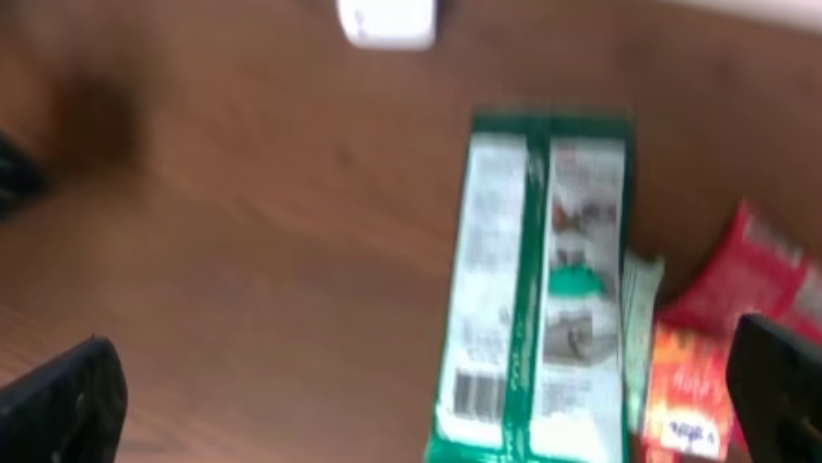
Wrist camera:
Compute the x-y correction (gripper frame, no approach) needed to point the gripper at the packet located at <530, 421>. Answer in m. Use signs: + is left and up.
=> [-0.081, -0.266]
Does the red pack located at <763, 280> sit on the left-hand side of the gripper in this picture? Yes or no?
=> no
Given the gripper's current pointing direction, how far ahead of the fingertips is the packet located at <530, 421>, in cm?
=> 23.1
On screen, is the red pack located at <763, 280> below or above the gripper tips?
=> above
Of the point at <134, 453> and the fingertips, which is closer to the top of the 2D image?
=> the fingertips
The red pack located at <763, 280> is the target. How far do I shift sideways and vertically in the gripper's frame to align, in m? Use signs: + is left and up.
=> [-0.264, -0.198]
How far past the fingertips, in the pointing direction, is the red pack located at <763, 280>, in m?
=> 0.303
